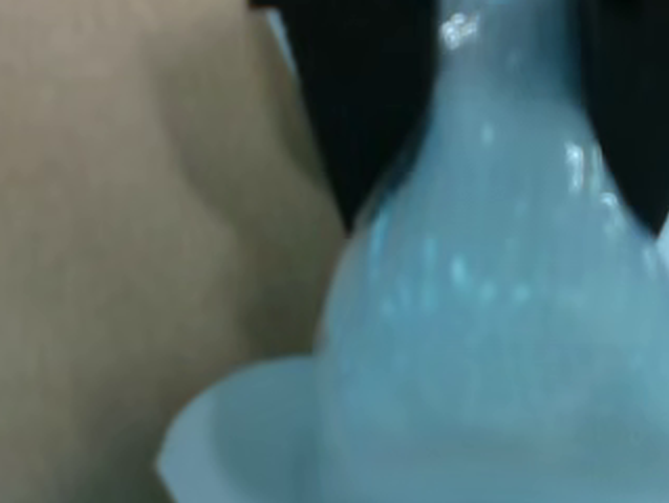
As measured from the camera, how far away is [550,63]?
104 millimetres

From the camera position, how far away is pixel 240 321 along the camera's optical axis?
12.6 cm

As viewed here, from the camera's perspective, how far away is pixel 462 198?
0.323 feet

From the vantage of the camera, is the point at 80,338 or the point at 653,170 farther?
the point at 80,338

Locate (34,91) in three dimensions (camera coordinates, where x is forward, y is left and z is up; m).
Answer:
(0.140, 0.031, 0.017)

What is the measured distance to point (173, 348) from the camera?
4.90 inches

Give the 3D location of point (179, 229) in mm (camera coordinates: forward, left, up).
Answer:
(132, 15, 2)

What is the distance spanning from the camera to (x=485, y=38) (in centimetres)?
10.4

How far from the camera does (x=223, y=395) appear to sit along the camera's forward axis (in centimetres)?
11.8

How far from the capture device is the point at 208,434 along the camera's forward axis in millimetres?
115

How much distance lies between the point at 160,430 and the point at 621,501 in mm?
43

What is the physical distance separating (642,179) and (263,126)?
0.049 m

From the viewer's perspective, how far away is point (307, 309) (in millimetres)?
128

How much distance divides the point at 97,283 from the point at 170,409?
1.5 cm

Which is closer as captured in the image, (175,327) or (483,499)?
(483,499)
